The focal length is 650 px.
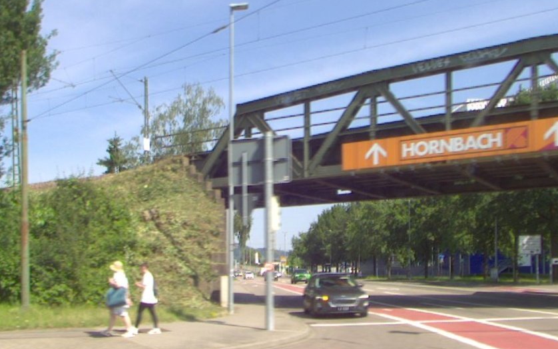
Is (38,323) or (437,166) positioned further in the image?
(437,166)

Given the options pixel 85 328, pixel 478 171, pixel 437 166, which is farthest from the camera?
pixel 478 171

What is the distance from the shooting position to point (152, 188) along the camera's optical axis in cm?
2826

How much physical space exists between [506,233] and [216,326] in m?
57.4

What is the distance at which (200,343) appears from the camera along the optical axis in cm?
1246

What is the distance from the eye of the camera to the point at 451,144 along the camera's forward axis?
80.2 feet

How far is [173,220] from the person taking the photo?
2574cm

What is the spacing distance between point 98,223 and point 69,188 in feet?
7.42

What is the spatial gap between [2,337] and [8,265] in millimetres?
9624

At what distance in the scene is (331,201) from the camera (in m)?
36.8

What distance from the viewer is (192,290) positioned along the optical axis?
2308cm

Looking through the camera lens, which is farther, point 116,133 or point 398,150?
point 116,133

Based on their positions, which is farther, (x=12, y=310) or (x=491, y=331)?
(x=12, y=310)

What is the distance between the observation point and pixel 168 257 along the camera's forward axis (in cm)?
2413

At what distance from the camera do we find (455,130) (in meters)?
24.5

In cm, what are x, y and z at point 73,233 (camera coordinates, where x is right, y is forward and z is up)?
(-749, 2326, -203)

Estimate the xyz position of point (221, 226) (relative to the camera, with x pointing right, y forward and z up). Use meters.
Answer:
(-2.37, 26.52, -2.05)

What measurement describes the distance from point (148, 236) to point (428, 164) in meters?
10.8

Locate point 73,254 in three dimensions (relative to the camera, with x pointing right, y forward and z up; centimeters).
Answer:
(-672, 2074, -245)

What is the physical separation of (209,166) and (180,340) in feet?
57.8

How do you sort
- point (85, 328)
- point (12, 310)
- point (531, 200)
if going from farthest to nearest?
point (531, 200) > point (12, 310) > point (85, 328)

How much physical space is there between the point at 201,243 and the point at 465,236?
5192 centimetres

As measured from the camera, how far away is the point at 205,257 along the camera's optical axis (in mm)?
24469
